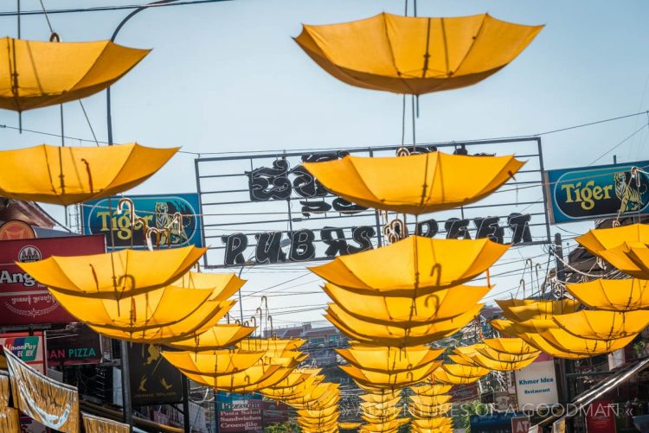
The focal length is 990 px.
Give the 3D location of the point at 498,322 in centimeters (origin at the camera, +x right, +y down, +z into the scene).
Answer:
(304, 186, 1730)

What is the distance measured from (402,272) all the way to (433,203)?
108cm

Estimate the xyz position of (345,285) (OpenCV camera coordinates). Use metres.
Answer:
(0.21, 0.67, 9.61)

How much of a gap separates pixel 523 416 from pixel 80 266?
80.4 ft

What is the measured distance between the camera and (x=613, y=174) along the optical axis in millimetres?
24812

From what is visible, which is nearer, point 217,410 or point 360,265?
point 360,265

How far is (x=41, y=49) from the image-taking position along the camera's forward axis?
24.1 ft

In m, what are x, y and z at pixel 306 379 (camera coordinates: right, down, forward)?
(-0.39, 3.60, 21.78)

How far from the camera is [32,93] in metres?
7.21

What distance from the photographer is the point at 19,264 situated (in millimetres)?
9594

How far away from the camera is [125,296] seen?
9.83 meters

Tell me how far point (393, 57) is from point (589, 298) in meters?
6.95

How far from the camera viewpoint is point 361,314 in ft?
35.7

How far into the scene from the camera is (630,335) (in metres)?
15.0

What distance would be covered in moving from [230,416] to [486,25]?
35.4m

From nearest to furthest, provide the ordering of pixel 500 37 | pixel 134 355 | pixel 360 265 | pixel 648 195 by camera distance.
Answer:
pixel 500 37 → pixel 360 265 → pixel 134 355 → pixel 648 195

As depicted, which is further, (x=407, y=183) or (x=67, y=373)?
(x=67, y=373)

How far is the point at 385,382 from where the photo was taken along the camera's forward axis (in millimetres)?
16062

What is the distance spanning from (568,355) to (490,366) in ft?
14.5

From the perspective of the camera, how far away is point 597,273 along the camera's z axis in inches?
1154

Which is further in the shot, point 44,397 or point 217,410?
point 217,410

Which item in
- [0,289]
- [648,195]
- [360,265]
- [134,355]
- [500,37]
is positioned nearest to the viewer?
[500,37]

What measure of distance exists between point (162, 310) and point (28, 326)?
595 centimetres
